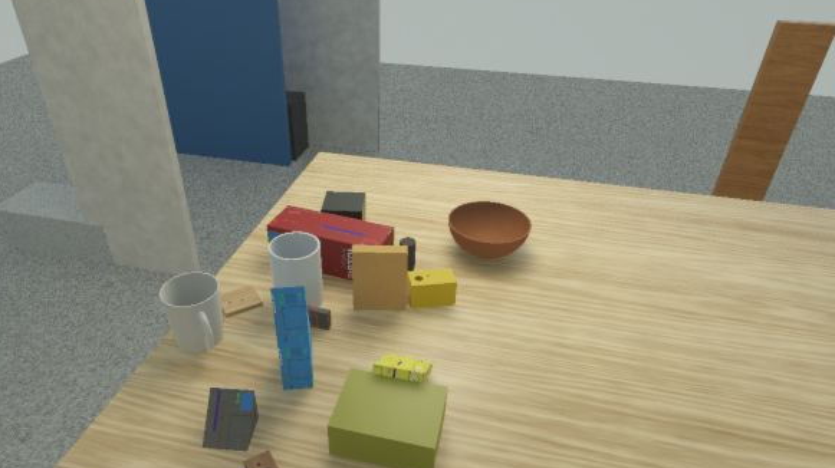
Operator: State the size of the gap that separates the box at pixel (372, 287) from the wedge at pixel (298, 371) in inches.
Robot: 4.0 inches
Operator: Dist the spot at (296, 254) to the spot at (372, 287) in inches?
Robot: 5.7 inches
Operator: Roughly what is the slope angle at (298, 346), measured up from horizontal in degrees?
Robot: 90 deg
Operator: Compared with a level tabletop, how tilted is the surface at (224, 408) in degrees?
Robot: 43 deg
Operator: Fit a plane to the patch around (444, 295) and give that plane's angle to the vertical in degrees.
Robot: 0 deg
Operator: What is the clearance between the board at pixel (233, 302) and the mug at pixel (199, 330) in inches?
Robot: 0.7 inches
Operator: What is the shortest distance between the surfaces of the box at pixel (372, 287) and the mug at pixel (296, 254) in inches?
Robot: 2.1 inches
